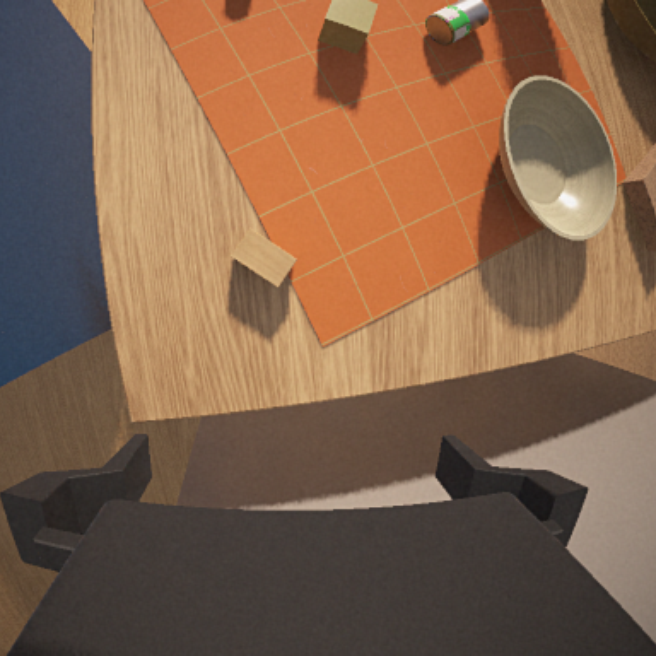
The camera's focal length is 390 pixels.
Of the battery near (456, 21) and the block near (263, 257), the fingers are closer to the block.
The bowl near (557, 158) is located 12 in from the end effector's fingertips.
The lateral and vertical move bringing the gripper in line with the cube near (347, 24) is 2 in to the right and 9 in up.
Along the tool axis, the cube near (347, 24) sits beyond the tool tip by 4 in.
